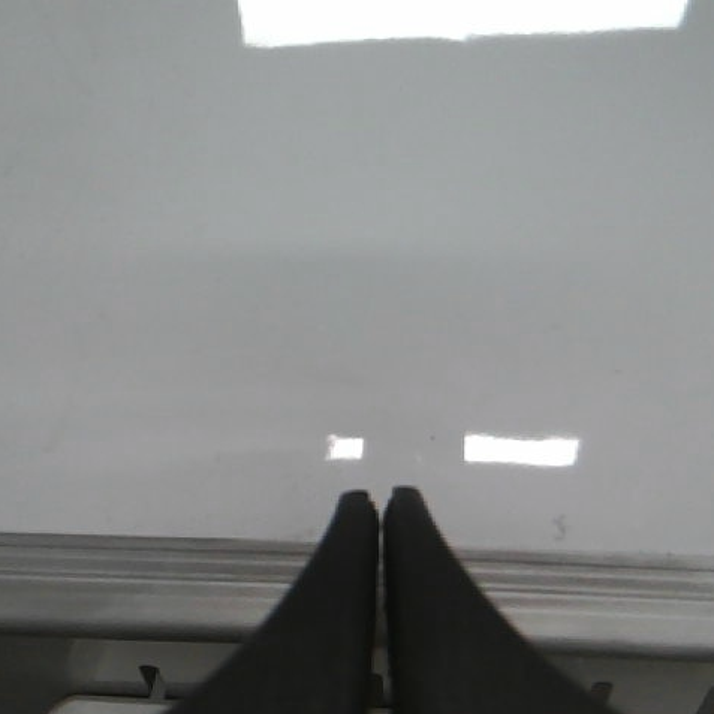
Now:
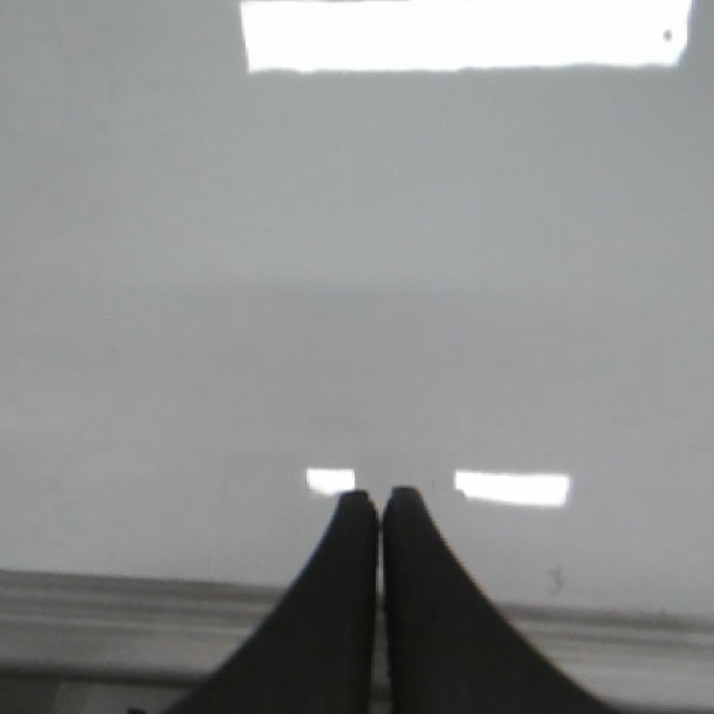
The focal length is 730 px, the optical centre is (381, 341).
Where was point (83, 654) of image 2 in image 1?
[85, 613]
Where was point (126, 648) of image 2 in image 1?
[128, 606]
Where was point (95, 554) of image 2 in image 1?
[93, 513]
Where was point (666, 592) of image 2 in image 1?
[672, 535]
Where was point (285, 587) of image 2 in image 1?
[285, 541]
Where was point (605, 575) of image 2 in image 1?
[609, 520]
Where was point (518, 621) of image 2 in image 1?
[522, 569]
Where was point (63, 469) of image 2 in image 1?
[57, 429]
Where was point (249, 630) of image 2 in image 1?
[250, 585]
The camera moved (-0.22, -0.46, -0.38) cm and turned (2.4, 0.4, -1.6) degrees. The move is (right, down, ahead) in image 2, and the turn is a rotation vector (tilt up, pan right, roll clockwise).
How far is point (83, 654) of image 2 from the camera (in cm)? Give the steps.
Same point in image 1: (85, 613)
Lens distortion: small
With the camera's turn undone = (85, 613) rotated by (-2.4, -0.4, 1.6) degrees = (66, 641)
Parallax in x = 66 - 83 = -17 px
Pixels from centre = 66 - 381 = -315 px
Depth = (focal length × move right - pixels from centre × move ahead) / parallax = (730 × (-0.22) - (-315) × (-0.38)) / (-17) = (-160.6 - 119.7) / (-17) = -280.3 / (-17) = 16.5 cm
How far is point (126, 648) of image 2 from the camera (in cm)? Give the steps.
Same point in image 1: (128, 606)
Lens distortion: small
With the camera's turn undone = (128, 606) rotated by (-2.4, -0.4, 1.6) degrees = (110, 634)
Parallax in x = 110 - 126 = -16 px
Pixels from centre = 110 - 381 = -271 px
Depth = (focal length × move right - pixels from centre × move ahead) / parallax = (730 × (-0.22) - (-271) × (-0.38)) / (-16) = (-160.6 - 102.98) / (-16) = -263.58 / (-16) = 16.5 cm
